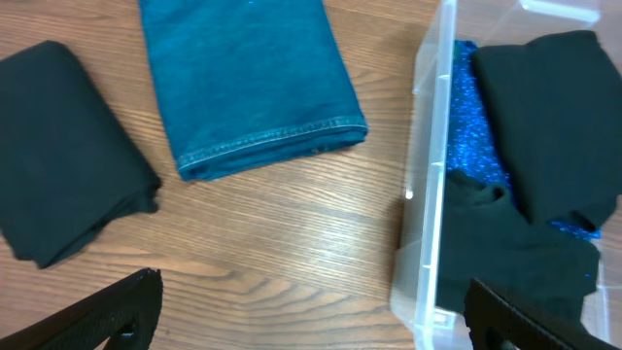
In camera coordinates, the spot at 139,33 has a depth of 0.42 m.
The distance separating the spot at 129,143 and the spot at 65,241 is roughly 0.12 m.
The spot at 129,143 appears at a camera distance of 0.36 m.
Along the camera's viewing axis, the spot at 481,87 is 0.37 m out.
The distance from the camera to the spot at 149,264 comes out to 0.35 m.
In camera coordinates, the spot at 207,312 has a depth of 0.34 m.
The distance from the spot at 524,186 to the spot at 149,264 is 0.42 m.
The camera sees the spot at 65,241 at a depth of 0.31 m.
